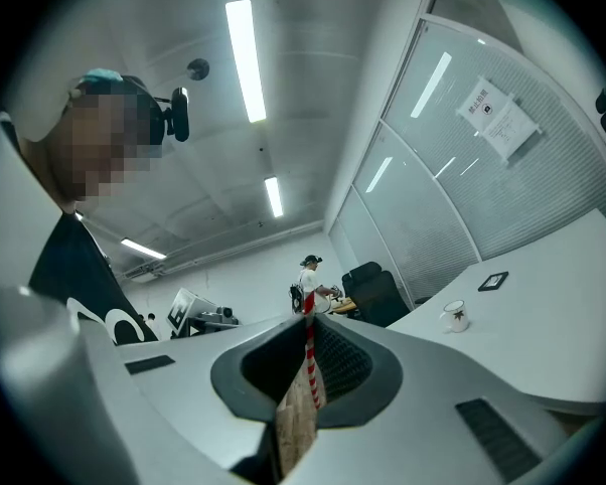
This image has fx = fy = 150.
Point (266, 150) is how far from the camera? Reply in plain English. 2.70 m.
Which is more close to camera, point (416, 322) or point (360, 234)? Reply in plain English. Point (416, 322) is in front.
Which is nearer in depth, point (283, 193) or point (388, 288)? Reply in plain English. Point (388, 288) sits closer.
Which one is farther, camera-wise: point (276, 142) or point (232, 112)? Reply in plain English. Looks like point (276, 142).
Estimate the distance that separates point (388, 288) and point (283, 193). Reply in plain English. It's about 3.22 m.
